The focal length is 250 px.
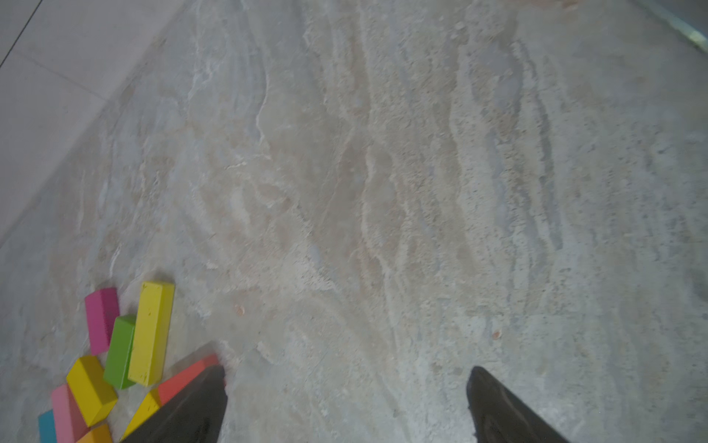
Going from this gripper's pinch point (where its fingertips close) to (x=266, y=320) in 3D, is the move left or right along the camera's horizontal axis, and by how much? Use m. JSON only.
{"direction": "left", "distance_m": 0.067}

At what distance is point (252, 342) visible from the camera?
0.219 m

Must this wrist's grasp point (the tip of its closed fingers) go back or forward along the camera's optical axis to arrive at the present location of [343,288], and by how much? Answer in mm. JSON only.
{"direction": "forward", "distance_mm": 101}

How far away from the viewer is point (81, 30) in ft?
0.857

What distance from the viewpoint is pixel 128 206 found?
0.963ft

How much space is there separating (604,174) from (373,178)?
0.142 m

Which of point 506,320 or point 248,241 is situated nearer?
point 506,320

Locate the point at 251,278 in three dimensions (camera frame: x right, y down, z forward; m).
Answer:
(-0.083, 0.037, 0.226)

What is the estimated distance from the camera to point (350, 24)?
219 mm

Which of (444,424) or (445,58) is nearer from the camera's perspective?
(444,424)

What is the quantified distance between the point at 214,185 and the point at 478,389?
0.259 m

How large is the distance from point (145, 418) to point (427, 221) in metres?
0.306

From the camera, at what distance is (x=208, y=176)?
254 millimetres

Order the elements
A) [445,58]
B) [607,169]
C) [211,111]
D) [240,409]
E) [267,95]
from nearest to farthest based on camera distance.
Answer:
[607,169] < [445,58] < [240,409] < [267,95] < [211,111]

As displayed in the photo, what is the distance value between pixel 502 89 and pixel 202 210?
0.907 feet

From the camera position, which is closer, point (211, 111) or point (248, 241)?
point (248, 241)

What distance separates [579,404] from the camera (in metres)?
0.144

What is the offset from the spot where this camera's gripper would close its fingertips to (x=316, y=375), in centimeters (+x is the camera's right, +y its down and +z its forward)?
(-2.2, 5.4, 10.2)

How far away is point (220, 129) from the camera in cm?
25.6

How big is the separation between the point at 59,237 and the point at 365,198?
0.425 metres

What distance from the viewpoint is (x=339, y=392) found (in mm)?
190

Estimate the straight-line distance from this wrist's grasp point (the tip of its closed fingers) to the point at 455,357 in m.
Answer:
0.107

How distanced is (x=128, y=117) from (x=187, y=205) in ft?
0.517

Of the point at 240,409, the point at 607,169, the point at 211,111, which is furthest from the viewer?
the point at 211,111

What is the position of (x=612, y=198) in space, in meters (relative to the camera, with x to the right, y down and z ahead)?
(0.161, -0.020, 0.148)

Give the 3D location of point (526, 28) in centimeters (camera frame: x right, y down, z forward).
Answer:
(12.9, -13.5, 17.4)

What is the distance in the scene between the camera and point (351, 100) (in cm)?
21.0
